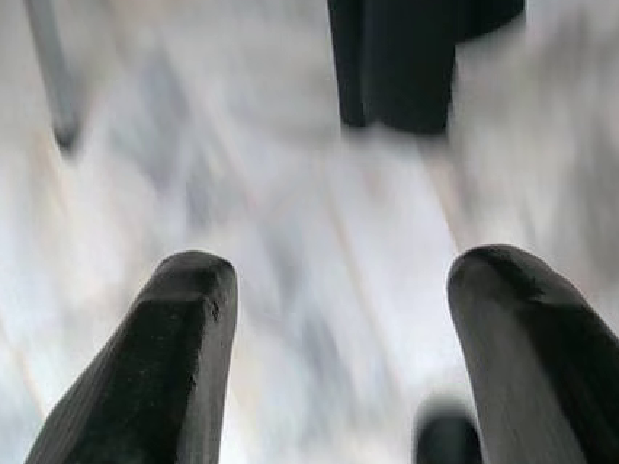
**Relative to the camera, is point (55,426) nearer than point (398,361)? True or false?**
true

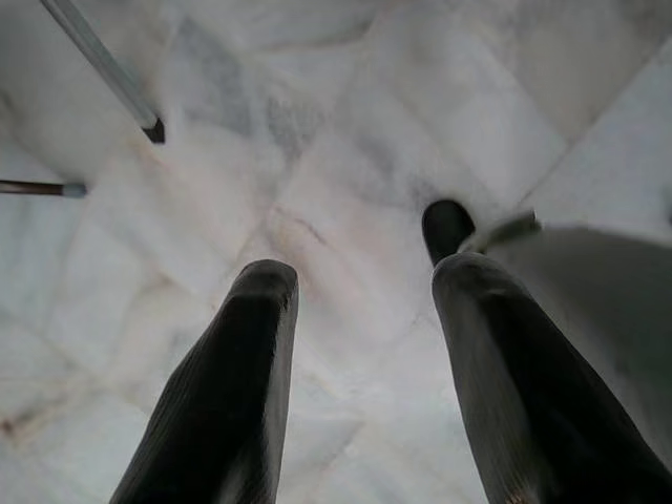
**Relative to the camera, is point (393,44) nearer than point (293,309)? True or false?**
false

